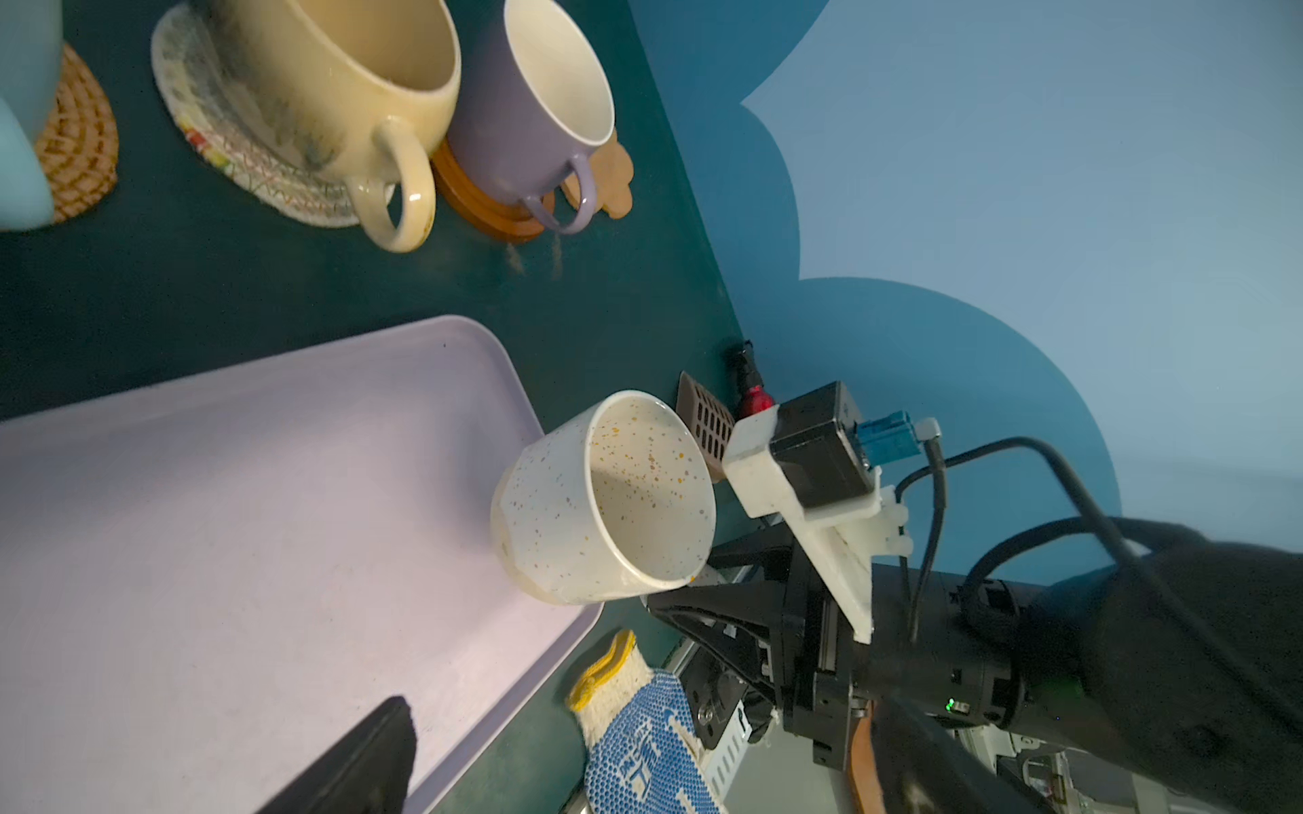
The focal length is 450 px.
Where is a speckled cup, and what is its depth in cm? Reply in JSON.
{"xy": [586, 487], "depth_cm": 19.4}
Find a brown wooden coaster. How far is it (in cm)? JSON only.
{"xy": [504, 222], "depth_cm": 33.7}
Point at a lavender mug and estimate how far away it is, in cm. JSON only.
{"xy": [536, 108], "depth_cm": 27.2}
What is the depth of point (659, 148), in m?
0.53
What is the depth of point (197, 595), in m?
0.19
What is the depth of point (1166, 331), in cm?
44.1
